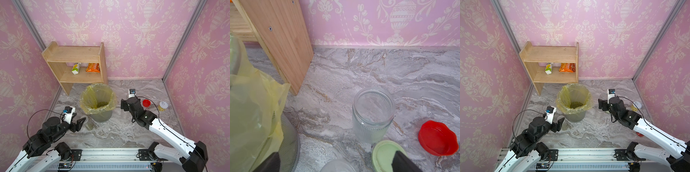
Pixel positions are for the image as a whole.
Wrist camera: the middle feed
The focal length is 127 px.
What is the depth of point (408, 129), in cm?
33.4
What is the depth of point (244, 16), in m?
0.232
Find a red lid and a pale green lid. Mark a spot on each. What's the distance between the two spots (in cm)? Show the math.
Red lid: pixel (437, 138), depth ~ 30.8 cm
Pale green lid: pixel (385, 160), depth ~ 29.3 cm
Offset in the image plane ~ 13.8 cm
Depth offset = 30.8 - 29.3 = 1.5 cm
Total distance = sqrt(offset in the image plane**2 + depth offset**2) = sqrt(13.8**2 + 1.5**2) = 13.9 cm
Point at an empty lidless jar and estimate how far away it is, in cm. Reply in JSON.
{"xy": [373, 118], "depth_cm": 22.2}
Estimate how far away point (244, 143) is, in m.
0.116
